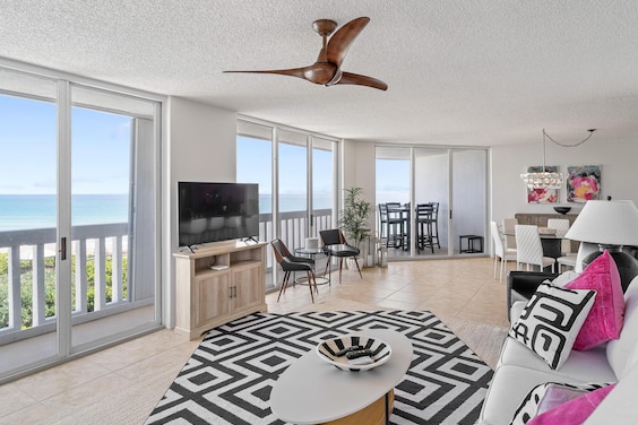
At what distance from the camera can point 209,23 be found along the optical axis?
2.48m

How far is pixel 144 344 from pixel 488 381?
2.99 meters

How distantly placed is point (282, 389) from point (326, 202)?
5.27 metres

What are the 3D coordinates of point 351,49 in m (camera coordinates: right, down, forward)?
(0.24, -1.18, 2.89)

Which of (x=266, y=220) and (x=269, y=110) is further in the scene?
(x=266, y=220)

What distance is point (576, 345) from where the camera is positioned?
83.4 inches

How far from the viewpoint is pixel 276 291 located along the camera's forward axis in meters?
5.67

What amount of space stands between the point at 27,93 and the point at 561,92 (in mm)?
4873

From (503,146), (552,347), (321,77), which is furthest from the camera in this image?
(503,146)

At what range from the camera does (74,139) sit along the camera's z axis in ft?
11.9

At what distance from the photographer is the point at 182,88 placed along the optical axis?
3.86 m

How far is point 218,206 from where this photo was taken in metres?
4.36

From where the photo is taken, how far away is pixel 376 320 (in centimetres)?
419

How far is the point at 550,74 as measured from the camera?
3.36 m

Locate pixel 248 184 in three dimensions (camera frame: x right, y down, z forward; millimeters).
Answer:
(-830, -325, 4724)

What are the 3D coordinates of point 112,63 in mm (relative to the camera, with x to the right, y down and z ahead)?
(-1598, -1153, 3175)

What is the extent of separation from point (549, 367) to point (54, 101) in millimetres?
4098

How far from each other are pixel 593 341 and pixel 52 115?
424 cm

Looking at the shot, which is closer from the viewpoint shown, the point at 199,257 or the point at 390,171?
the point at 199,257

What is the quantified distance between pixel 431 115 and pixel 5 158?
4.47 meters

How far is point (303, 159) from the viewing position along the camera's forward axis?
21.0 feet

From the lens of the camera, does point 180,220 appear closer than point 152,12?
No

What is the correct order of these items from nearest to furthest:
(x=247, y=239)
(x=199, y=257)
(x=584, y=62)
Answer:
(x=584, y=62)
(x=199, y=257)
(x=247, y=239)
